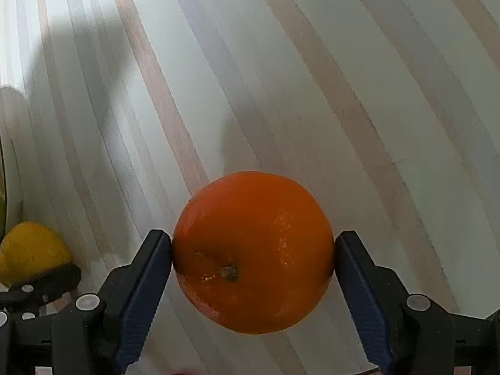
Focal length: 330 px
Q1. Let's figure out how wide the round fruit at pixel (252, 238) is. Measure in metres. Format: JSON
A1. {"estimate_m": 0.055}

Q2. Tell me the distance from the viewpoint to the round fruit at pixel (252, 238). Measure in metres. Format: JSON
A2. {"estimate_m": 0.099}

